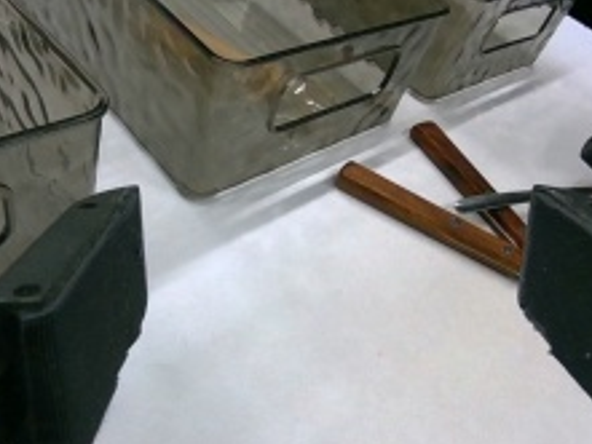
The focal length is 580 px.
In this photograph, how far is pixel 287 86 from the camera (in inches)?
9.42

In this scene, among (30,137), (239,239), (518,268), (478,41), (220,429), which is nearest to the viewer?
(30,137)

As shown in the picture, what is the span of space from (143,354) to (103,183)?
0.280ft

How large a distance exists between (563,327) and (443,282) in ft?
0.597

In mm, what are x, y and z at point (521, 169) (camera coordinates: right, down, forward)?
(136, -32, 352)

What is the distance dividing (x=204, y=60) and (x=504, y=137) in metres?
0.233

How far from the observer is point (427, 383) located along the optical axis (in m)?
0.233

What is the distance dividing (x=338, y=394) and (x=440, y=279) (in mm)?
82

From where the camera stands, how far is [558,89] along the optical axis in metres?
0.439

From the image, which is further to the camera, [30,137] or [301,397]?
[301,397]

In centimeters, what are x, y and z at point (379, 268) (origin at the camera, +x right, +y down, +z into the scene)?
(3.8, 2.1, 26.7)

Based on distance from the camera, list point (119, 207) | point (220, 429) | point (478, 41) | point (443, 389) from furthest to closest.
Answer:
point (478, 41)
point (443, 389)
point (220, 429)
point (119, 207)

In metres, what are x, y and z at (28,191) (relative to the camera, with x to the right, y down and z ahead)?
(-0.081, -0.009, 0.174)

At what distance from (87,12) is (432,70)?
206 mm

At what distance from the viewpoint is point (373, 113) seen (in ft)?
1.045

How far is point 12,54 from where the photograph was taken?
21.4cm

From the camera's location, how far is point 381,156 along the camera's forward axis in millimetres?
323

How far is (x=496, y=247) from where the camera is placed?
0.281 m

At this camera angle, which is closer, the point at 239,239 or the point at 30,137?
the point at 30,137

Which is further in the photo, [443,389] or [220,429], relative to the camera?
[443,389]

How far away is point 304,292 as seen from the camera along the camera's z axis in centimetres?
24.6

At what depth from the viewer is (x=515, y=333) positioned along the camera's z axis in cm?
26.4

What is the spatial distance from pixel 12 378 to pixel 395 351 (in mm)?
189
